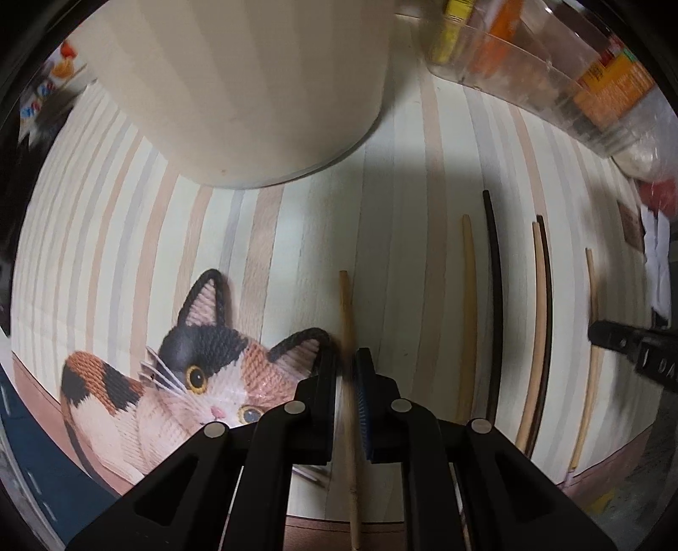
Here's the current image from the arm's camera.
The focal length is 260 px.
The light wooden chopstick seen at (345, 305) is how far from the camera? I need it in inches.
Approximately 5.2 inches
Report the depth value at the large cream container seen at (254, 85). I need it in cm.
Approximately 6.7 centimetres
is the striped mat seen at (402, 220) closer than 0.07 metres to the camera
No
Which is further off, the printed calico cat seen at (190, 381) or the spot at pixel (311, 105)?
The printed calico cat seen at (190, 381)
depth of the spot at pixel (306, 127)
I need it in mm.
Approximately 101 millimetres
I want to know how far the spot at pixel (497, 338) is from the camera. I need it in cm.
Approximately 12.8 centimetres
